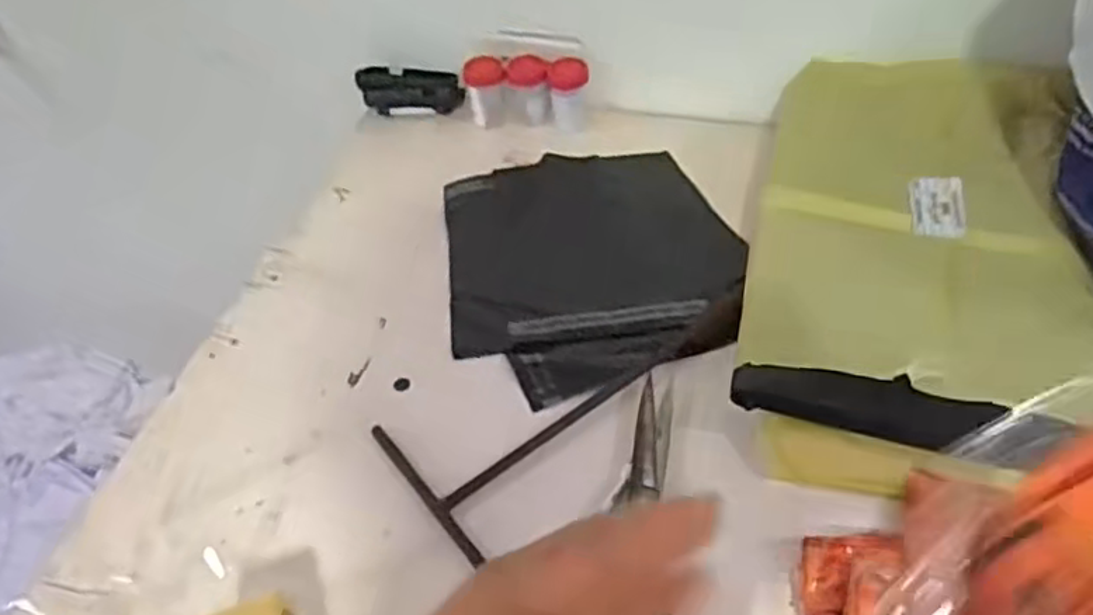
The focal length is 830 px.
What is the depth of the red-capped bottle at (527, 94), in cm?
88.3
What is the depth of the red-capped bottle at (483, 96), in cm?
88.5
